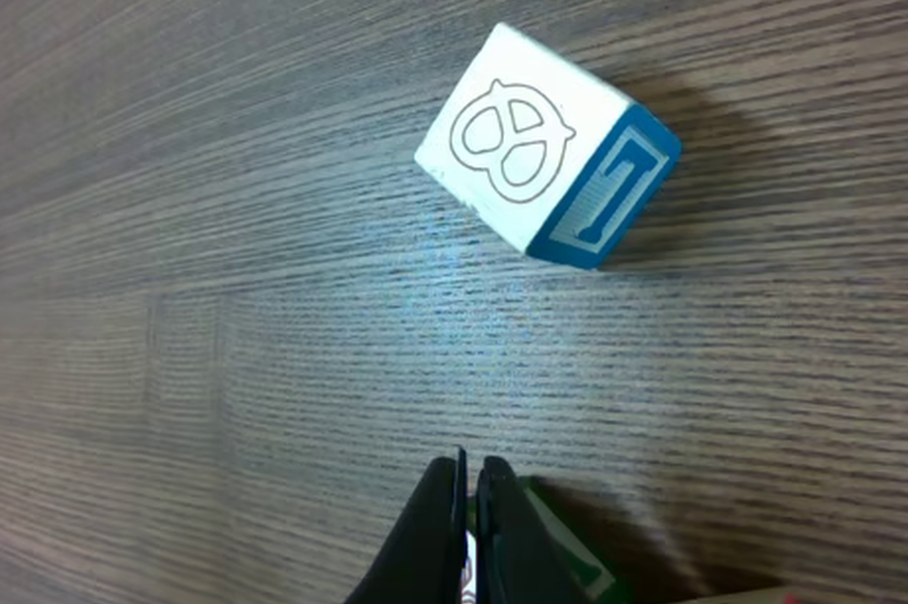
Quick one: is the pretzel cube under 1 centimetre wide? nope
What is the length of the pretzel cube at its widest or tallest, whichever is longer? 4.1 centimetres
